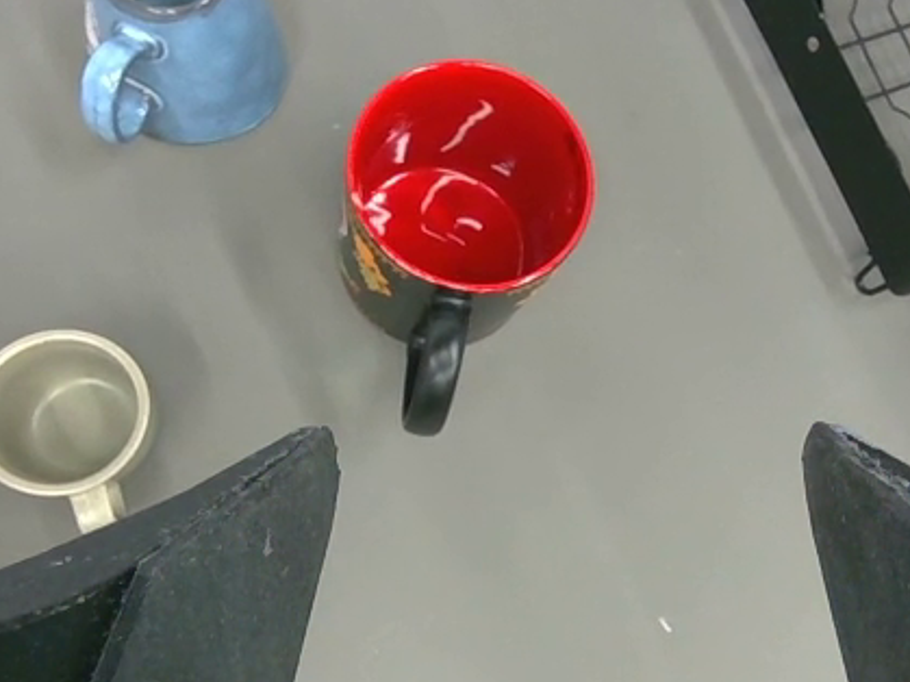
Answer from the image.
approach-axis distance from the fingertips to the beige mug (mm) = 138
left/right shift for the beige mug (mm; positive means right) = -232
